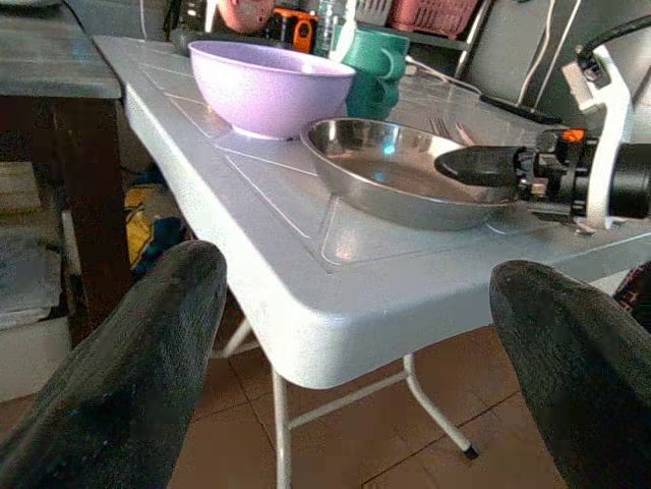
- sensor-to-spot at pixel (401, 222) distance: 10.5 in
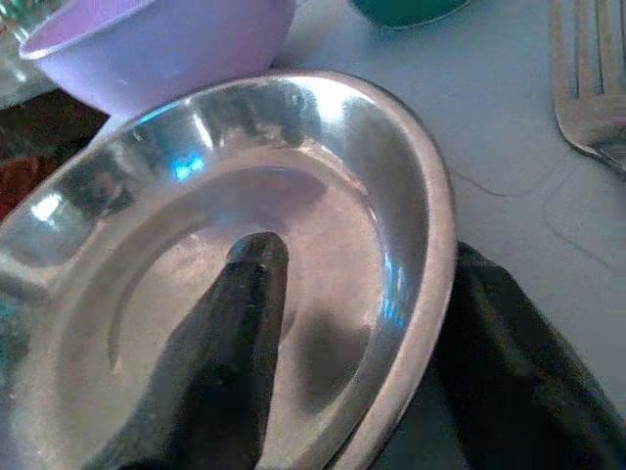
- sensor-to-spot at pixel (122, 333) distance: 6.0 in
